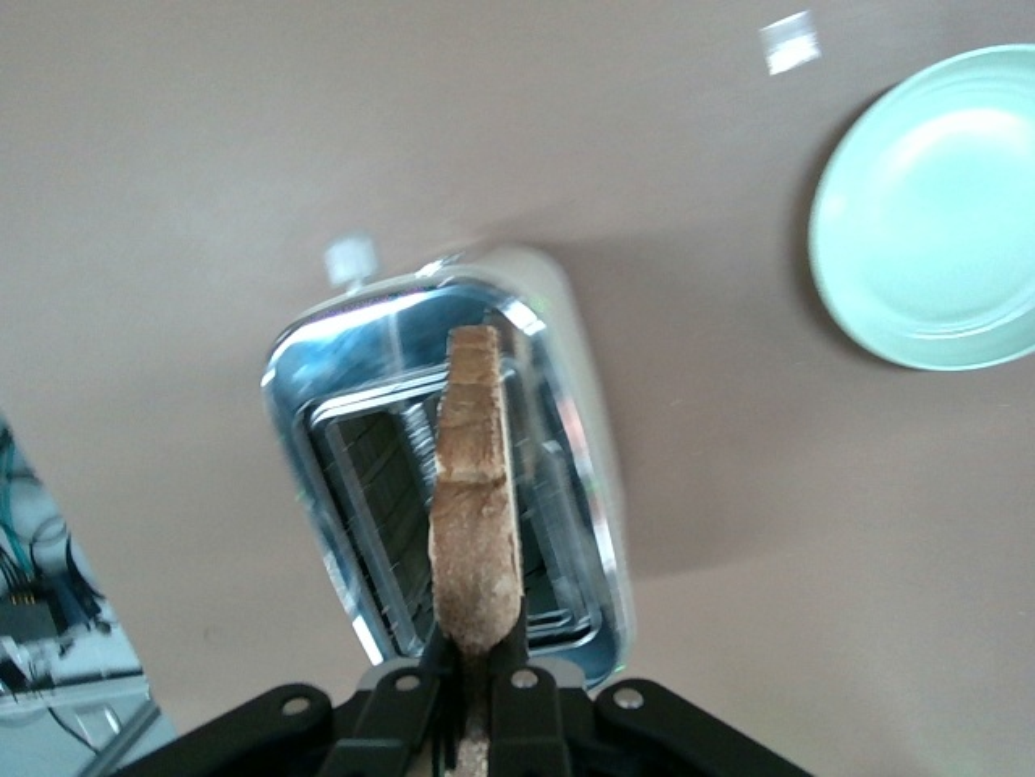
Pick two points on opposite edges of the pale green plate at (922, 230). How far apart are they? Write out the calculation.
Actual size ≈ 19.0 cm
Opposite edges: (922, 72), (922, 368)
Apparent size = 368 − 72 = 296 px
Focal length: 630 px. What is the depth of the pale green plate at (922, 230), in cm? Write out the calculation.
Distance from the camera = focal length × actual size / apparent size = 630 × 19.0 / 296 = 40.4 cm
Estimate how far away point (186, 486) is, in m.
0.543
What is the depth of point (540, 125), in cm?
42.9
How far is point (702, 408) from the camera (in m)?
0.478
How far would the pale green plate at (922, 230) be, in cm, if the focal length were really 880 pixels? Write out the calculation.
Distance from the camera = focal length × actual size / apparent size = 880 × 19.0 / 296 = 56.5 cm
